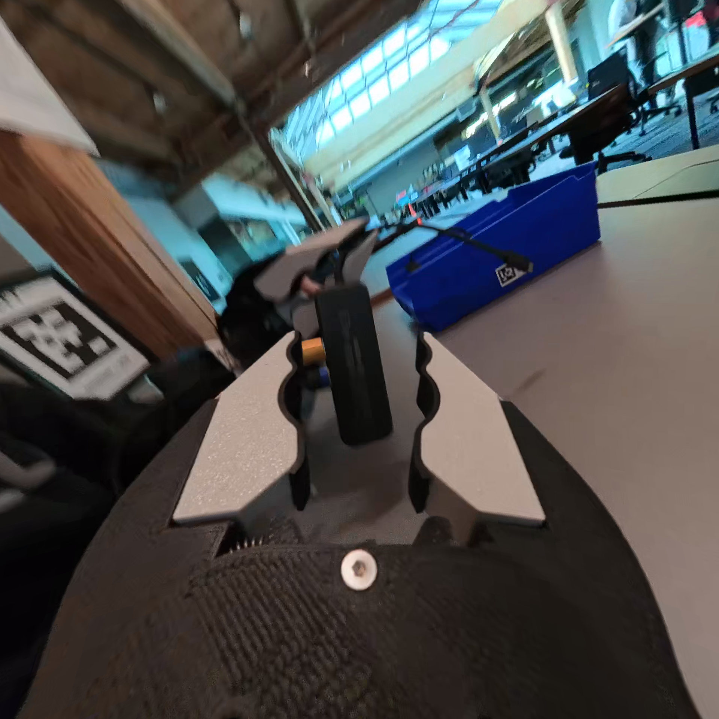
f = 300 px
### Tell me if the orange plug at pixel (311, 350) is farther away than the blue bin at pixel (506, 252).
no

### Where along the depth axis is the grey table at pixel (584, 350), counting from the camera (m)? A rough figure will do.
around 0.27 m

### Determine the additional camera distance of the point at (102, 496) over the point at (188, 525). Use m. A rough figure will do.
around 0.23 m

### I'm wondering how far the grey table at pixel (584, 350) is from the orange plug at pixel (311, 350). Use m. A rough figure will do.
around 0.24 m

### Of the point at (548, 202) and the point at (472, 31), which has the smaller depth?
the point at (548, 202)

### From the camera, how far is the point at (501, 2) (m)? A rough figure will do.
around 4.77 m

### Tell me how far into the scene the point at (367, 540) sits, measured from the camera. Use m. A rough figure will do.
around 0.23 m

